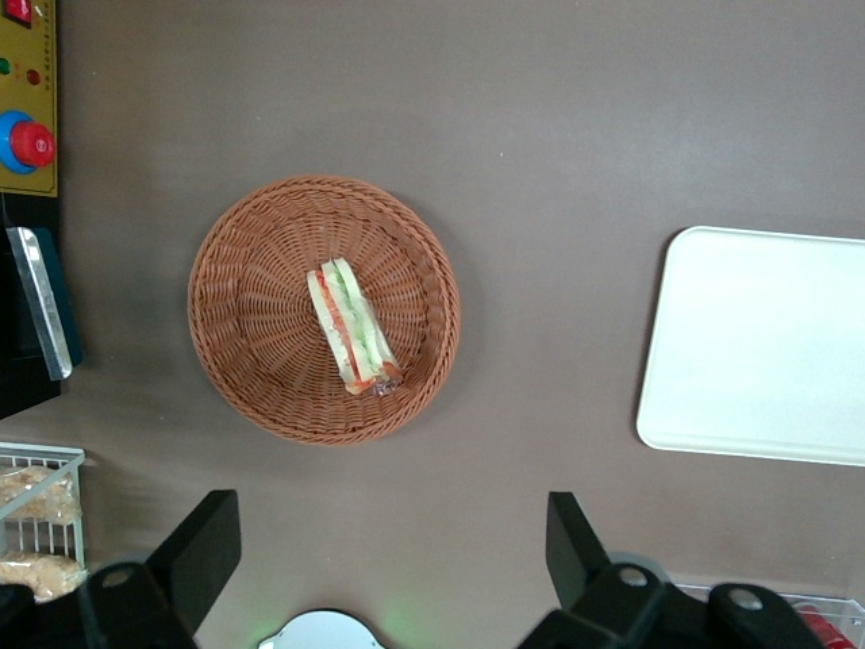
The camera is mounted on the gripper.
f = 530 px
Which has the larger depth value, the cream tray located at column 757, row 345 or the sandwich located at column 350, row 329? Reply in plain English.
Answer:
My answer is the cream tray.
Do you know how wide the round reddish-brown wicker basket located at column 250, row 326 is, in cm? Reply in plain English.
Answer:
Something like 29.2cm.
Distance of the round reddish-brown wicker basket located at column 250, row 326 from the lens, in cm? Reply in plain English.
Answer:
60.6cm or so.
